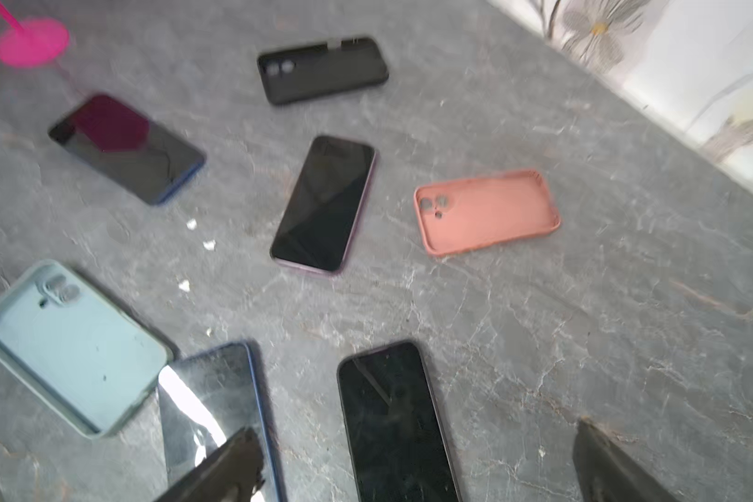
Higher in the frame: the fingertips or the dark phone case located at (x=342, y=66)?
the dark phone case located at (x=342, y=66)
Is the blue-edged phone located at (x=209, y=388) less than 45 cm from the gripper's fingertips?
yes
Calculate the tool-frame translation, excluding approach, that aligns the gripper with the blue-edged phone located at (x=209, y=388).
left: 16.2 cm, down: 10.7 cm
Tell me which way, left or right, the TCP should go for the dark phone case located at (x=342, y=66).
left
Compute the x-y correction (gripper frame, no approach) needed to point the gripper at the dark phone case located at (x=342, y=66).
left: 8.5 cm, up: 12.0 cm
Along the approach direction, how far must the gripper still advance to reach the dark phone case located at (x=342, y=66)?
39.7 cm
